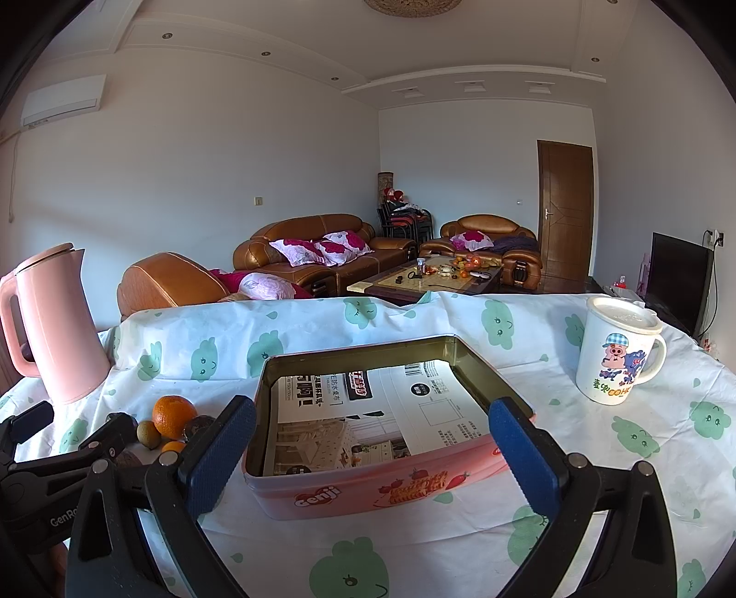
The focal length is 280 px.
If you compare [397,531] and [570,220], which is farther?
[570,220]

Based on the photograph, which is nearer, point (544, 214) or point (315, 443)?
point (315, 443)

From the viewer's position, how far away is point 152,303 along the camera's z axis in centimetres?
104.6

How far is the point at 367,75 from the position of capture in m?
2.753

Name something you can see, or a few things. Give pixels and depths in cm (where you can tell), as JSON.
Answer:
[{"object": "cup", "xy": [618, 352]}, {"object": "tin", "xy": [368, 487], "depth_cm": 14.6}]

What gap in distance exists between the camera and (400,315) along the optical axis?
330mm

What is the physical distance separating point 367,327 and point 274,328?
0.365ft

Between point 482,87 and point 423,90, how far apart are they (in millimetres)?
878

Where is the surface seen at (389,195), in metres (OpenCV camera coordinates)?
(0.281, -1.868, 4.072)

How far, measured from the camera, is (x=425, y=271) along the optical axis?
2018 millimetres

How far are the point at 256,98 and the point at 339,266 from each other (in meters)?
2.144

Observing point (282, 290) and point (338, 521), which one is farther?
point (282, 290)

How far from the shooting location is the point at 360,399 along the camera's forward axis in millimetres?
268

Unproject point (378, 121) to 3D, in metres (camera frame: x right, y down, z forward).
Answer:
(0.126, -3.426, 4.087)

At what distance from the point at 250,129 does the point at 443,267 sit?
7.904 ft

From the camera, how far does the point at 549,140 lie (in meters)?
2.946

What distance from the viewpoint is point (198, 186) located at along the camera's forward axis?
6.575 ft

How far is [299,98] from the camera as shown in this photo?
2650 mm
